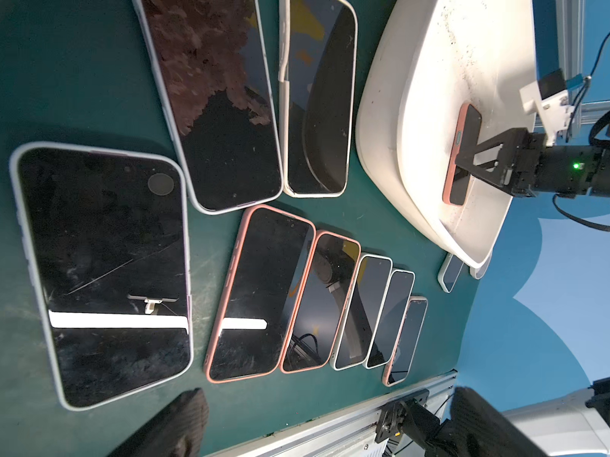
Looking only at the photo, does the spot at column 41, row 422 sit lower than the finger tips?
yes
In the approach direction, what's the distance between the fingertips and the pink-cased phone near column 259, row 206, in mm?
136 millimetres
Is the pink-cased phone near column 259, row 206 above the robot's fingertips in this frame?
yes
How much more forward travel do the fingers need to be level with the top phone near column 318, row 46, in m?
0.196 metres
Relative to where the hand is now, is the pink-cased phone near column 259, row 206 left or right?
left
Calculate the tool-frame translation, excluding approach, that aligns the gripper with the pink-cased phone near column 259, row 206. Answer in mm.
57 millimetres left and 21 millimetres up
